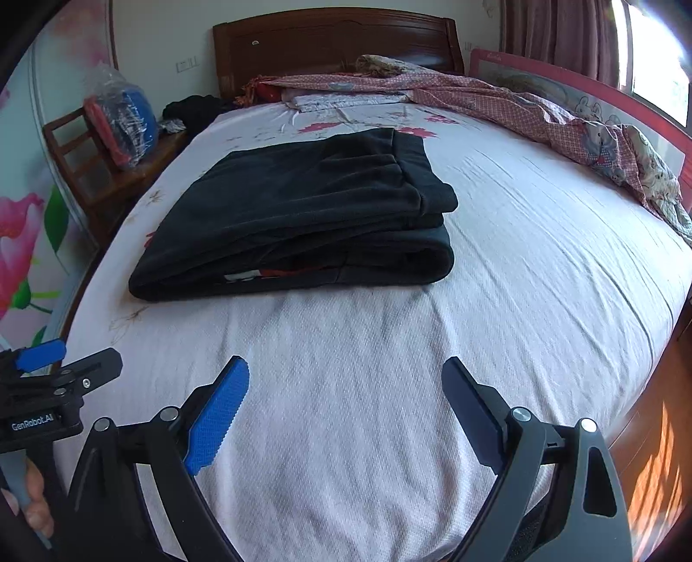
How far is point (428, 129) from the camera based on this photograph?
53.8cm

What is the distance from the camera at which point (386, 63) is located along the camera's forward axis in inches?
40.43

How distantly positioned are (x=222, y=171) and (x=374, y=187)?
209mm

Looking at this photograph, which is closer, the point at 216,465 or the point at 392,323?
the point at 216,465

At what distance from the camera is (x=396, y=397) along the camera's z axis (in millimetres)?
151

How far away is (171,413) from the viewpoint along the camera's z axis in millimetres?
66

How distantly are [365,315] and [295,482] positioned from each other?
0.400ft

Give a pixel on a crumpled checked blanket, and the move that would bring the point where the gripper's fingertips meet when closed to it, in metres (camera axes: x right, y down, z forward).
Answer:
[519, 103], offset (0.550, -0.637, 0.441)

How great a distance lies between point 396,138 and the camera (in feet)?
0.83

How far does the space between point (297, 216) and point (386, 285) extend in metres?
0.09

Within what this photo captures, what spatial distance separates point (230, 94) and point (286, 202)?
66.23 inches

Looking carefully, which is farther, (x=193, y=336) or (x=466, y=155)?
(x=466, y=155)

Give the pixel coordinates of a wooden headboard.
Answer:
(337, 39)

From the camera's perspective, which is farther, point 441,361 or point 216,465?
point 441,361

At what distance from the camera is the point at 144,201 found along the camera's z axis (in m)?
0.37

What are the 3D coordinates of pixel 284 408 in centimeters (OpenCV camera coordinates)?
(-3.9, 7.2, 14.8)

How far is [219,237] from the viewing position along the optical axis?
0.17 metres

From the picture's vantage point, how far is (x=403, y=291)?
203 millimetres

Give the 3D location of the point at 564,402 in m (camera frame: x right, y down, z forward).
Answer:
(0.155, 0.081, 0.132)
